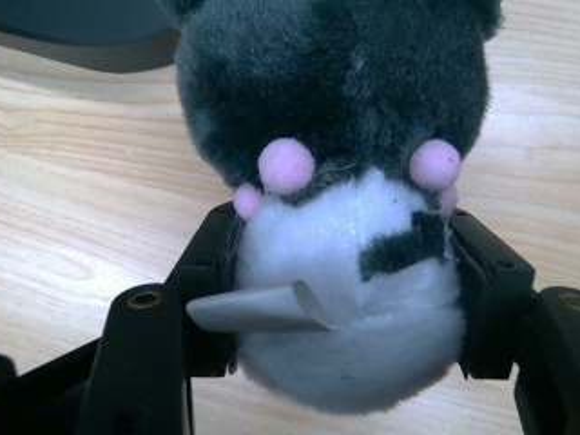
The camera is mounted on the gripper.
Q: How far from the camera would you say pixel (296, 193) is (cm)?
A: Around 6.4 cm.
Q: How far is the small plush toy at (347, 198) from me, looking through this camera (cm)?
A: I'd estimate 6.2 cm.
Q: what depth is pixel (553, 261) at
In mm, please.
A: That's 177 mm.
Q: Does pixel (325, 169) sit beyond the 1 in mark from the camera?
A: yes
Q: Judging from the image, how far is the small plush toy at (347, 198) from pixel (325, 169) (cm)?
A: I'd say 0.6 cm.
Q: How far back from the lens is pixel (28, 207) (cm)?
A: I'd say 19.2 cm.
